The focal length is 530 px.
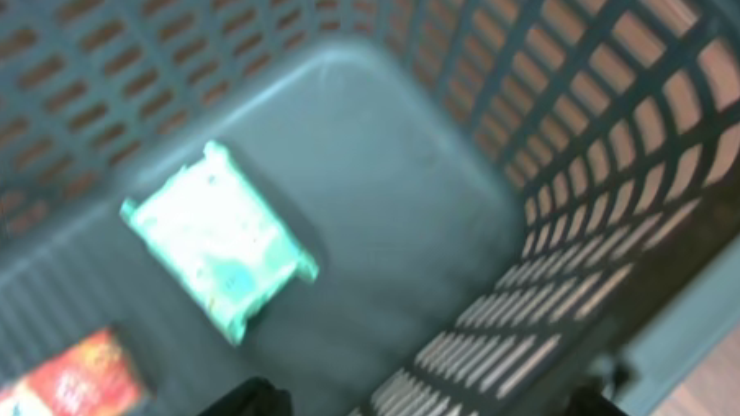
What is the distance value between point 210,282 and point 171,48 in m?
0.145

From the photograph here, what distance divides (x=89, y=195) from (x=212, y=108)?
10.2cm

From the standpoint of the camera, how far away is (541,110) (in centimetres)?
30.8

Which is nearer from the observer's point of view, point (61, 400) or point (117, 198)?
point (61, 400)

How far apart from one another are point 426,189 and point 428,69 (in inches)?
3.41

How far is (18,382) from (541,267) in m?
0.316

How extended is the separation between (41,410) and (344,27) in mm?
319

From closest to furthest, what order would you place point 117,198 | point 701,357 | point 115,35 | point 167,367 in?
1. point 701,357
2. point 115,35
3. point 167,367
4. point 117,198

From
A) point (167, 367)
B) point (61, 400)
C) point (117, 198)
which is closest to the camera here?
point (61, 400)

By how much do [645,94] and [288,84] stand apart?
27.0cm

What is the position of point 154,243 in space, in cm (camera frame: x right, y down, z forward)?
(-14.2, 2.4, 36.7)

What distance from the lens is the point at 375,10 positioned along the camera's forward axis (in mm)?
387

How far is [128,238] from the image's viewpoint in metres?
0.385

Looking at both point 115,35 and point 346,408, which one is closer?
point 115,35

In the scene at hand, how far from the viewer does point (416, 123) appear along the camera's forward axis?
1.346ft

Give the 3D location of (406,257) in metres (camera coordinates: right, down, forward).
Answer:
(0.027, 0.036, 0.382)

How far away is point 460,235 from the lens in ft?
1.262

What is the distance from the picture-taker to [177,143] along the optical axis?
0.399 meters

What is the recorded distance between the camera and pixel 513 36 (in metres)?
0.289

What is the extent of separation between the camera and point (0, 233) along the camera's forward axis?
1.171 feet

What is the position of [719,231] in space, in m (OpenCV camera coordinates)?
(0.096, 0.006, 0.137)

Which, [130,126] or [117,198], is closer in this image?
[130,126]

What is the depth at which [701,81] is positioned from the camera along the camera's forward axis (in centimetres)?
19.6
